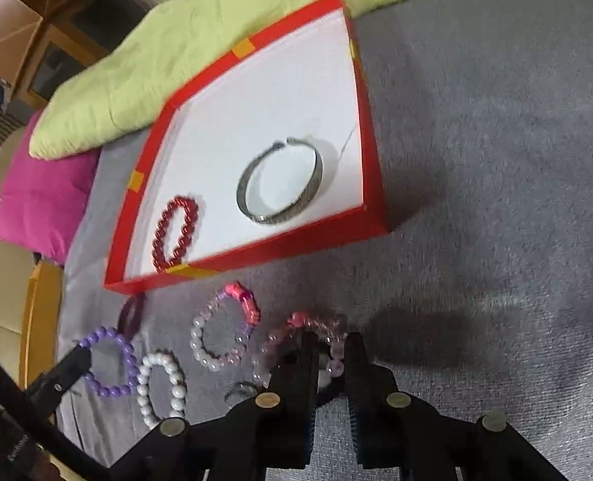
Can you tell me which is farther away, point (425,375) or point (475,155)?
a: point (475,155)
b: point (425,375)
-> a: point (475,155)
Can you tell me which is farther away, point (562,225) or point (179,160)?
a: point (562,225)
b: point (179,160)
-> b: point (179,160)
Can you tell me which is farther away, point (543,452) or point (300,325)?
a: point (300,325)
b: point (543,452)
-> a: point (300,325)
How far from the camera would you say point (395,121) is?
a: 28 cm
b: 17 cm
-> b: 17 cm
how far away is point (179,160) from point (475,155)
a: 28 cm
b: 47 cm
-> a: 28 cm
